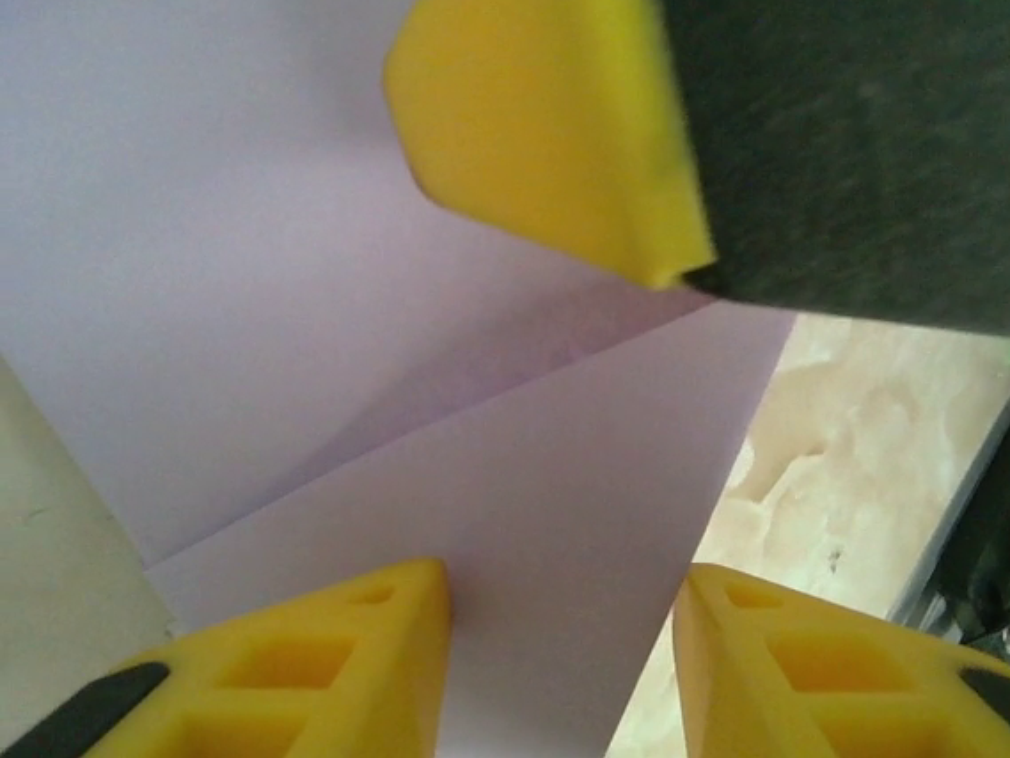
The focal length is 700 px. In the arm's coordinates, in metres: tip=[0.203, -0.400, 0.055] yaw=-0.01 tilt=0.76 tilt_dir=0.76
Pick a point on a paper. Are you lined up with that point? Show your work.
Paper: pixel (565, 494)
Where the gripper would land if lowered vertically: (550, 590)
Offset right in the image: about 0.003 m
Offset up in the image: about 0.013 m
Image right, in the arm's axes = (cos(yaw), sin(yaw)) = (cos(-0.01), sin(-0.01)) = (1.000, -0.010)
Image up, in the arm's axes = (-sin(yaw), cos(yaw)) = (0.010, 1.000)
Move = offset right * image right + offset up * image up = 0.003 * (1.000, -0.010) + 0.013 * (0.010, 1.000) = (0.003, 0.013) m
Target = tip + move = (0.203, -0.400) + (0.003, 0.013) = (0.206, -0.387) m
Distance to move = sqrt(0.003^2 + 0.013^2) = 0.013 m
Lined up (within 0.02 m)? 0.013 < 0.02, so yes
